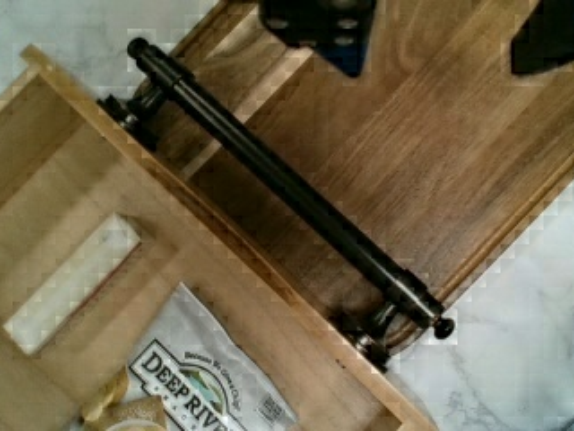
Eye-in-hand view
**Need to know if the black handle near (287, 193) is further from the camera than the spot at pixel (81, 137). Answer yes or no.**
No

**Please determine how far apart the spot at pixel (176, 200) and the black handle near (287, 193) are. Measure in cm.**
7.3

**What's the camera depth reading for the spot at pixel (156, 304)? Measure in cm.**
43.7

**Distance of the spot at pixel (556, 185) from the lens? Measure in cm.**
42.2

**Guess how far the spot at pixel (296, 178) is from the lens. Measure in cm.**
38.2

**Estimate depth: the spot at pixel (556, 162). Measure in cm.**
42.5

